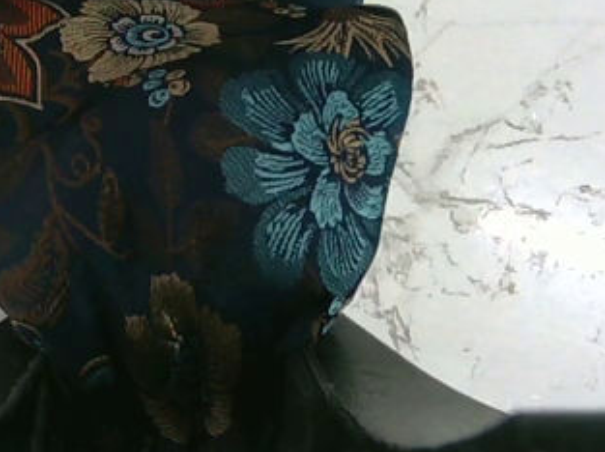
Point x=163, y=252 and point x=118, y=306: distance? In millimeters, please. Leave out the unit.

9

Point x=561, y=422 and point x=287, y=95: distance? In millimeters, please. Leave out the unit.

64

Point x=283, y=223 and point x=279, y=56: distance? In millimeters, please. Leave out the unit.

24

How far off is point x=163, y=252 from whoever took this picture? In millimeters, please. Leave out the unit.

89

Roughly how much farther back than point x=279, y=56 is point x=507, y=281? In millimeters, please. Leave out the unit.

90

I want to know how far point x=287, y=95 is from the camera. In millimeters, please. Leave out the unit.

93

